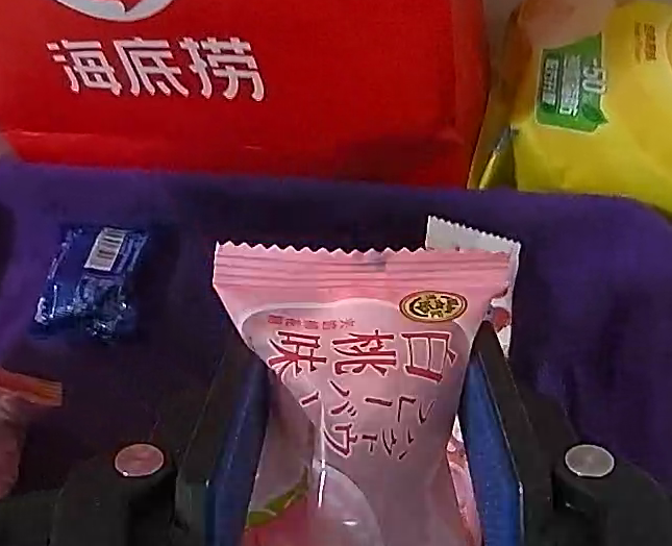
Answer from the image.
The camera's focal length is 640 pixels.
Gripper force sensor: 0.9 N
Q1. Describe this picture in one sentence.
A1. A gripper holds a wrapped snack above a dark surface with other small packets on it, while larger printed packages sit behind.

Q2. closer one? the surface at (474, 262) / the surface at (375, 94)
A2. Looks like the surface at (474, 262).

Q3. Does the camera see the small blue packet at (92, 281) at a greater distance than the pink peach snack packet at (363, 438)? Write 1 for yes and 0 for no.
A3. 1

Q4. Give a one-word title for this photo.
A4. Snacks

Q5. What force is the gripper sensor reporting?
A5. 0.9 N

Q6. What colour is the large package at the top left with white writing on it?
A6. It is red.

